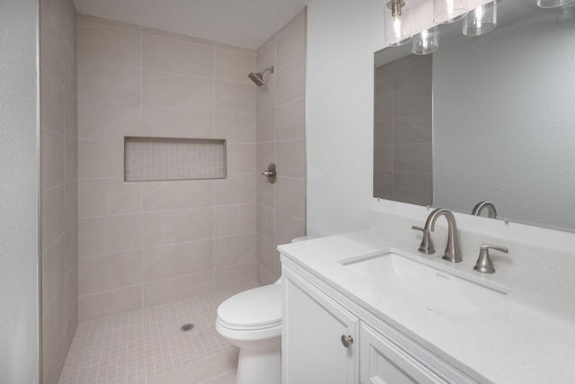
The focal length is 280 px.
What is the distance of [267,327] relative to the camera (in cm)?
136

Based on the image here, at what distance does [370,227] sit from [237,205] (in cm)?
151

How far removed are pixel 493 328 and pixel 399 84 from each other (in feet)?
3.47

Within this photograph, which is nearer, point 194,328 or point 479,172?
point 479,172

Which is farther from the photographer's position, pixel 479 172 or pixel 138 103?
pixel 138 103

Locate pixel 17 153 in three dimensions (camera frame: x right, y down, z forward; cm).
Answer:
(-103, -15, 108)

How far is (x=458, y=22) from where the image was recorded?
41.9 inches

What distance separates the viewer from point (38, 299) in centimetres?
126

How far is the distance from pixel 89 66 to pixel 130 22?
454mm

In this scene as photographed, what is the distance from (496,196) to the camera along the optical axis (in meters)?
0.98

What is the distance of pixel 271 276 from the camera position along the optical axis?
251 cm

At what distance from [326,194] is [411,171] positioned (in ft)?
2.07

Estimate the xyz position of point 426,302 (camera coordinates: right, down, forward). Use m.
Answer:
(0.48, 0.38, 0.99)

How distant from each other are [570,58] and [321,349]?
3.76 ft

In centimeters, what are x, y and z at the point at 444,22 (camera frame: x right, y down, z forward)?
(61, -66, 110)

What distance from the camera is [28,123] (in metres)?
1.17

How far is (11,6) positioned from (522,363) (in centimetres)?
183

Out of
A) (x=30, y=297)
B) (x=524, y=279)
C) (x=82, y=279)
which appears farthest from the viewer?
(x=82, y=279)

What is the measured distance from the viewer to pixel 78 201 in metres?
2.07

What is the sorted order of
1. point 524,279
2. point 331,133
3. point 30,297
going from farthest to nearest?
point 331,133, point 30,297, point 524,279

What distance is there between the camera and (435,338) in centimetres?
60

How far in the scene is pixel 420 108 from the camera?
1.23 metres

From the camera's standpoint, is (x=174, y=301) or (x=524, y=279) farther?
(x=174, y=301)
